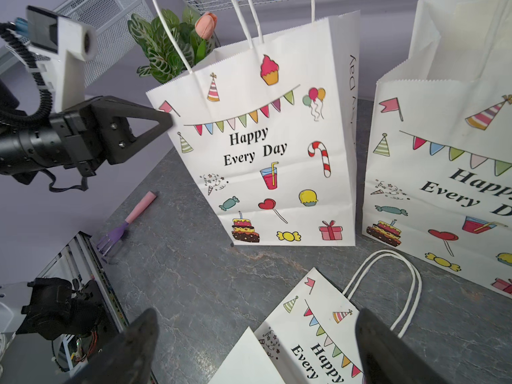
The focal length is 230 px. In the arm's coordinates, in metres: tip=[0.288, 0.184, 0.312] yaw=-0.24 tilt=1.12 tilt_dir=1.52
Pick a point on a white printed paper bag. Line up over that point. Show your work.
White printed paper bag: at (470, 186)
Where the gripper would land: (330, 356)
Offset right in the picture ~ 0.161 m
Offset up in the picture ~ 0.111 m
Picture right, in the arm's axes = (cos(yaw), sin(yaw)) = (cos(-0.24), sin(-0.24)) = (0.971, -0.238)
Picture up, in the arm's axes = (-sin(yaw), cos(yaw)) = (0.238, 0.971)
Move = offset right * picture right + offset up * picture up = 0.161 * (0.971, -0.238) + 0.111 * (0.238, 0.971) = (0.183, 0.069) m
New position = tip + move = (0.288, 0.184) + (0.183, 0.069) = (0.471, 0.253) m
Distance to move = sqrt(0.183**2 + 0.069**2) = 0.196 m
Already lined up (within 0.02 m)? 0.196 >= 0.02, so no
